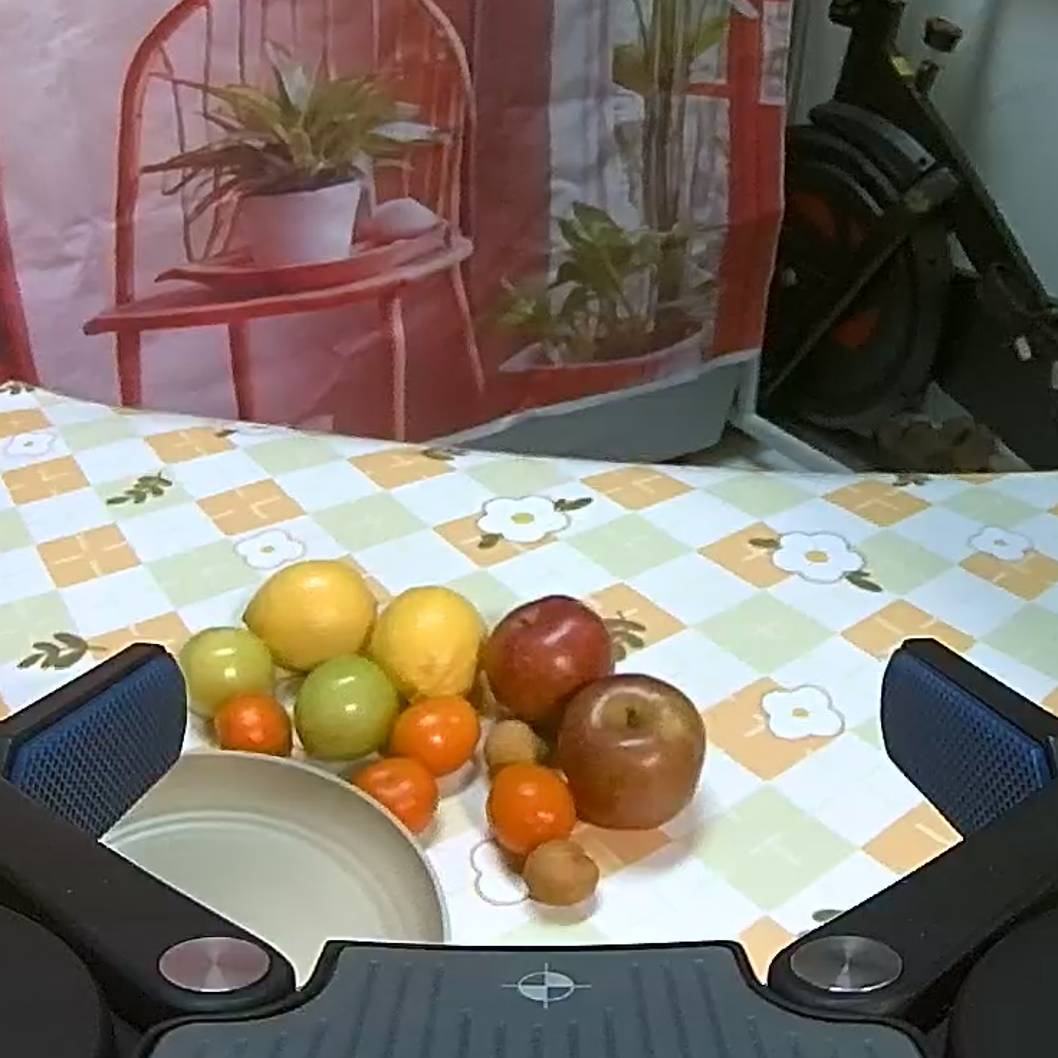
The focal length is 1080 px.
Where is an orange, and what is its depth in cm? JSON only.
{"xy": [529, 804], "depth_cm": 40.9}
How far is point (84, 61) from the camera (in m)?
0.930
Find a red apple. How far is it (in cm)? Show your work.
Location: (634, 739)
Endpoints: (554, 751), (705, 751)
Apparent size = 705 - 554 = 151 px
Physical size ≈ 6.2 cm
Depth = focal length · physical size / apparent size = 1080 · 6.2 / 151 = 44.3 cm
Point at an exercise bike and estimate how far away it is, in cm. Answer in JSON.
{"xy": [906, 285], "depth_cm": 145.3}
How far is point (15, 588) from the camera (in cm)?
57.5
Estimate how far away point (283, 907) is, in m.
0.383
